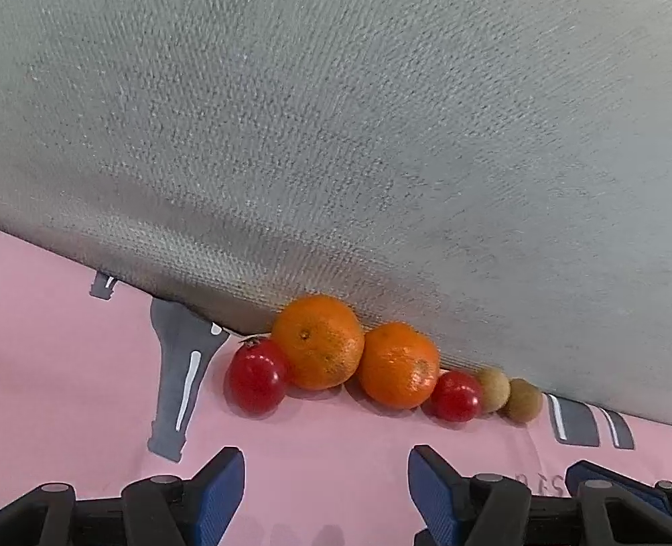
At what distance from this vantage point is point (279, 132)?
0.213 m

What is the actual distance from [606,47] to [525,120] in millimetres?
62

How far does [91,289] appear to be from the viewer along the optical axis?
22.4 centimetres

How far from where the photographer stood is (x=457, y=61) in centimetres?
20.4

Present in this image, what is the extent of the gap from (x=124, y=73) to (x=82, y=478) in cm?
17.0

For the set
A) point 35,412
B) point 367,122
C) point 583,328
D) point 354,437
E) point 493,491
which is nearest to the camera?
point 493,491

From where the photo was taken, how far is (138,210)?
227 mm

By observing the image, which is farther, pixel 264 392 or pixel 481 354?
pixel 481 354

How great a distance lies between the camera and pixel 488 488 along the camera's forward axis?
0.092m

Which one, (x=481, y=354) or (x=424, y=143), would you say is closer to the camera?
(x=424, y=143)

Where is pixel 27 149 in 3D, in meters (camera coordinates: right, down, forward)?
(-0.149, -0.064, 0.204)

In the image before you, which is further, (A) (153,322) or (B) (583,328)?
(B) (583,328)

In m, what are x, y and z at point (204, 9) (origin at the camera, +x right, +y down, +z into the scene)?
(-0.054, -0.112, 0.184)

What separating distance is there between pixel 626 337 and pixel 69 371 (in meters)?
0.326

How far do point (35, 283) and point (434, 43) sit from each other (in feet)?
0.706

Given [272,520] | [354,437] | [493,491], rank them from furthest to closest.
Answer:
[354,437] → [272,520] → [493,491]

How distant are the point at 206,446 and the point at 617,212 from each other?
24.3cm

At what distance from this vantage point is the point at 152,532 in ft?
0.236

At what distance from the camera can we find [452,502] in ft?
0.305

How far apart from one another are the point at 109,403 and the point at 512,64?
0.232 meters

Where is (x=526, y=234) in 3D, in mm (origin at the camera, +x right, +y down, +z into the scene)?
(99, -22, 247)

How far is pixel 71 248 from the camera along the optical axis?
0.233 meters

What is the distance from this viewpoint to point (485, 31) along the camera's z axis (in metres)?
0.198
